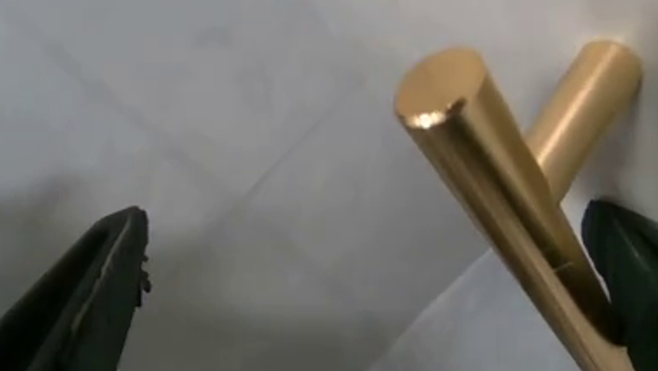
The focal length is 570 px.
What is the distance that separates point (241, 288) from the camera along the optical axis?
2.159 feet

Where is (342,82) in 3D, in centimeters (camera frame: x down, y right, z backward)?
(-10.0, 1.4, -57.6)

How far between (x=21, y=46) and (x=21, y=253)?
20.6cm

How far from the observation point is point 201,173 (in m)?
0.57

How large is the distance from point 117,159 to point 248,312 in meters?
0.25

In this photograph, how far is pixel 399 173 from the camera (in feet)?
2.13

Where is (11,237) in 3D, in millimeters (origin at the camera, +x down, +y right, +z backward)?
(51, -304, -543)

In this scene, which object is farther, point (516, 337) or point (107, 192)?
point (516, 337)

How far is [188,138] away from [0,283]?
24.2 cm

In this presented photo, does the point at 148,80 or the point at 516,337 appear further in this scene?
the point at 516,337

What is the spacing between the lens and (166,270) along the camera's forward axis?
616 millimetres

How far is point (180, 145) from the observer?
0.55 metres

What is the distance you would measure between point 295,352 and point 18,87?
0.45 meters

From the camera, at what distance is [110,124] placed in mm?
521

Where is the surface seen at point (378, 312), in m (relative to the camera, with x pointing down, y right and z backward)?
(0.170, 0.067, -0.750)

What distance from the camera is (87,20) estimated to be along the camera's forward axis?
0.47 meters

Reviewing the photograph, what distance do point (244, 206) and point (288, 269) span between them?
0.346 feet

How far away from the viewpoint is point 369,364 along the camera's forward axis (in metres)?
0.80

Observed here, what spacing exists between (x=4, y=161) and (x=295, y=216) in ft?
0.94

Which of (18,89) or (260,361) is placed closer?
(18,89)

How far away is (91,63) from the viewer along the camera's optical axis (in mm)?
491
